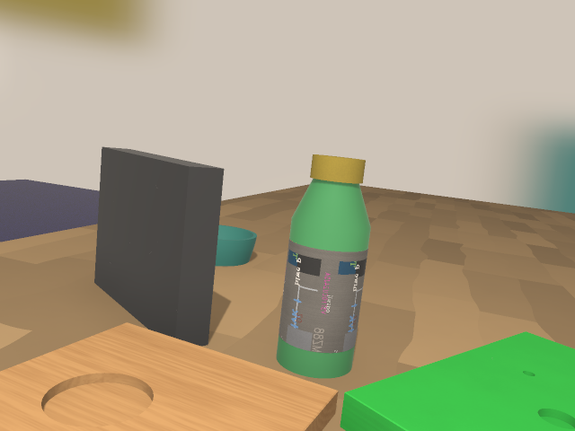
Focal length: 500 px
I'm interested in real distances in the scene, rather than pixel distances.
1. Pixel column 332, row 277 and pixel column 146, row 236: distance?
~13 cm
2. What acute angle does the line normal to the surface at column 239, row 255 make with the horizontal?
~12 deg
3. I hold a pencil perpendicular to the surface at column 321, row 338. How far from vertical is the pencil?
~90 deg
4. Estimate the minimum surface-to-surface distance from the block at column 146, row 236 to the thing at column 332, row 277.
~4 cm
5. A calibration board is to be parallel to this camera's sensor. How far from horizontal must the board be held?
~82 deg
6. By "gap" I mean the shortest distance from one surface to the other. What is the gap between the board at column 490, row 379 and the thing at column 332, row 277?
~4 cm
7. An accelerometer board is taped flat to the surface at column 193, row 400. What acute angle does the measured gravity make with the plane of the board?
~90 deg
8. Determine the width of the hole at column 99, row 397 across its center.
~4 cm
